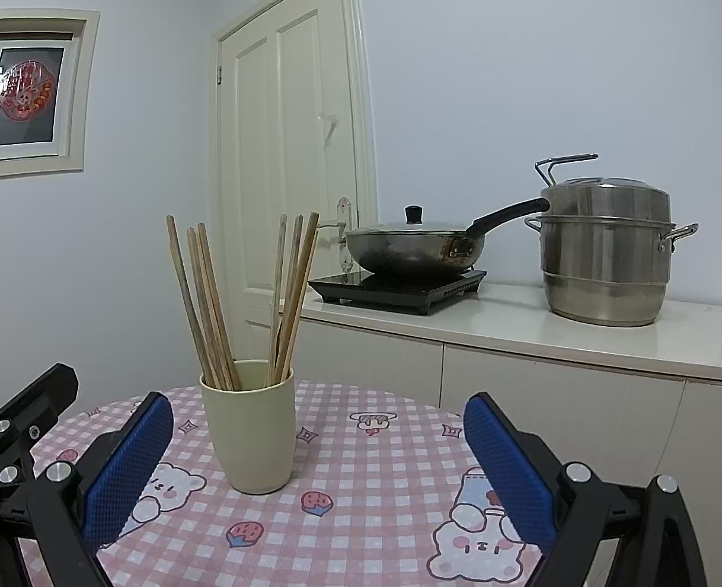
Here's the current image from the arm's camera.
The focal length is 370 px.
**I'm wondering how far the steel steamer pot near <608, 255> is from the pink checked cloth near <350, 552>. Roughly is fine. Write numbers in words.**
Five hundred fifty-three millimetres

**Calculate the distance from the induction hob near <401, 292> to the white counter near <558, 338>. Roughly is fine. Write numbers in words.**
Two hundred eighty-six millimetres

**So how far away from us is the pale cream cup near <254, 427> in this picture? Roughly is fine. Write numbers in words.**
Two hundred fifty-five millimetres

